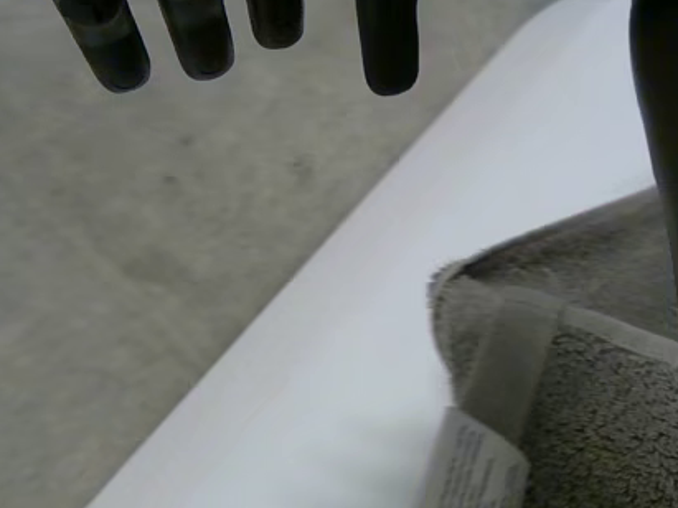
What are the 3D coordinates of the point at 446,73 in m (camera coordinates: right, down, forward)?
(0.134, -0.225, 0.799)

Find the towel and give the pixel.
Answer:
(614, 423)

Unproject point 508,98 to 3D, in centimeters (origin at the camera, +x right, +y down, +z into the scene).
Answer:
(18.3, -16.8, 68.5)

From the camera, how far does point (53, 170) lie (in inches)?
22.32

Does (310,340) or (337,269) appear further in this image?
(337,269)

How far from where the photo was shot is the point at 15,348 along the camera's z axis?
542 mm

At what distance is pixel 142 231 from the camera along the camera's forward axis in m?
0.60

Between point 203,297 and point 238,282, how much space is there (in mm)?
37

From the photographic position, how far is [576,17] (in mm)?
767

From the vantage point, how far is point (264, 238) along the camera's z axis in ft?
2.16

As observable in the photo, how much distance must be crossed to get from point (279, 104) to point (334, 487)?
0.43 m

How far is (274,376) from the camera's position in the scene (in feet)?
1.69

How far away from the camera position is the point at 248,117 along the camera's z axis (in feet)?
2.17

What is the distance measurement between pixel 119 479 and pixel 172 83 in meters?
0.36

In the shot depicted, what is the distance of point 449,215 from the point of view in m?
0.56

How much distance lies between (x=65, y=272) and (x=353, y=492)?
336 millimetres

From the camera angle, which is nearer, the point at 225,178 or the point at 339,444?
the point at 339,444

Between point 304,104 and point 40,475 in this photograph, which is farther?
point 304,104
